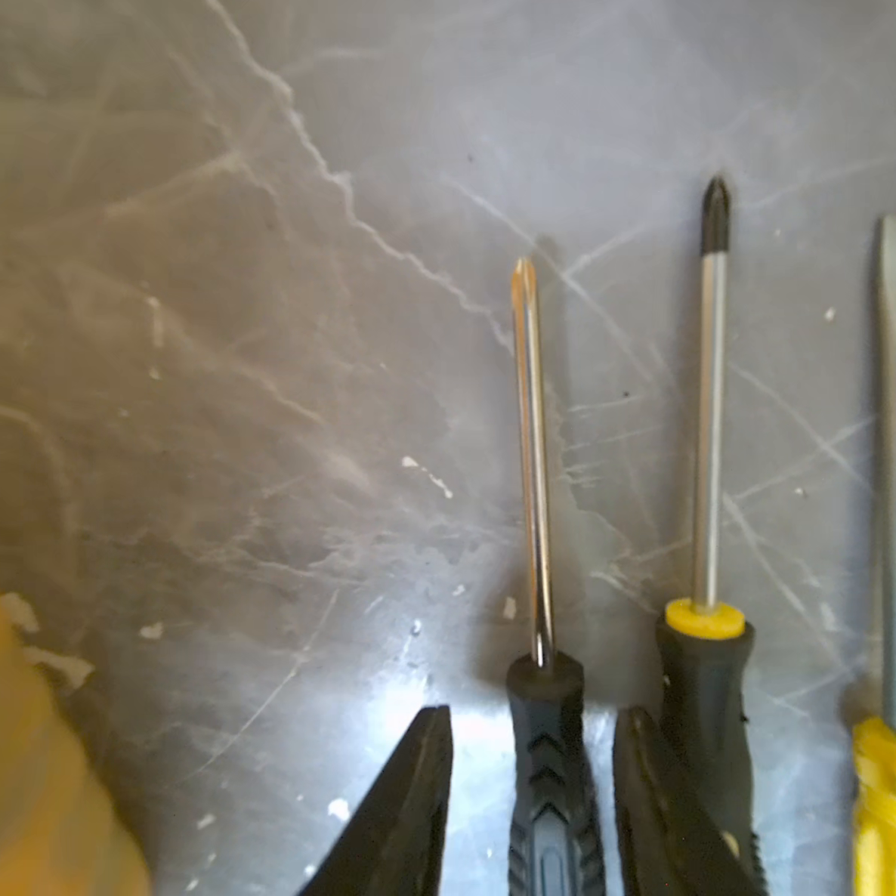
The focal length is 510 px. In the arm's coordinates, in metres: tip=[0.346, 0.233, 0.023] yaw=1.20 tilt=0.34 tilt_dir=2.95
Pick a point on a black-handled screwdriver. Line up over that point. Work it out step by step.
Black-handled screwdriver: at (532, 477)
Going straight down, the gripper lands at: (518, 733)
Gap right in the image ≈ 0.001 m
Gap up in the image ≈ 0.043 m
Image right, in the arm's axes = (cos(yaw), sin(yaw)) = (cos(1.20), sin(1.20)) = (0.362, 0.932)
Image up, in the arm's axes = (-sin(yaw), cos(yaw)) = (-0.932, 0.362)
Move = gap right × image right + gap up × image up = 0.001 × (0.362, 0.932) + 0.043 × (-0.932, 0.362) = (-0.040, 0.016) m
New position = tip + move = (0.346, 0.233) + (-0.040, 0.016) = (0.306, 0.249) m
Length of the move = √((-0.040)² + 0.016²) = 0.043 m
Lined up to begin with (within 0.02 m)? 0.043 ≥ 0.02, so no
